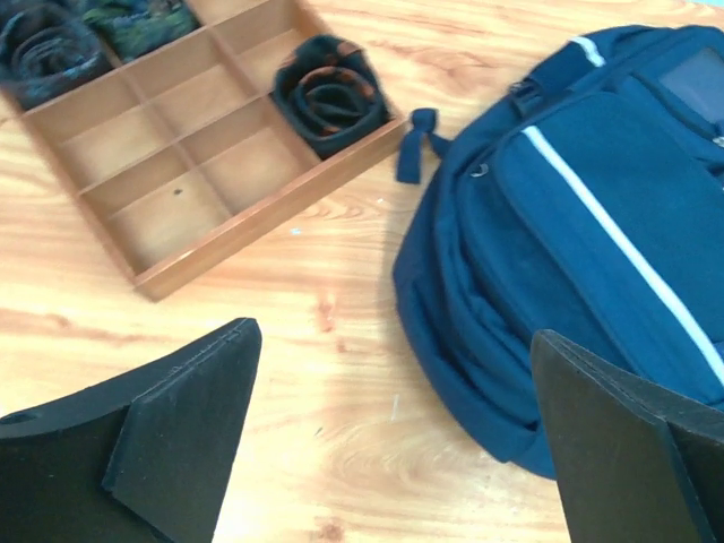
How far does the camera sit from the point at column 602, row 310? approximately 0.299 m
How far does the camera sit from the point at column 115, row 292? approximately 0.414 m
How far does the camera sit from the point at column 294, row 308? approximately 0.418 m
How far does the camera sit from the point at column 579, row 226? approximately 0.323 m
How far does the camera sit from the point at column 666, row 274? approximately 0.316 m
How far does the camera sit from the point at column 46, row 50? approximately 0.421 m
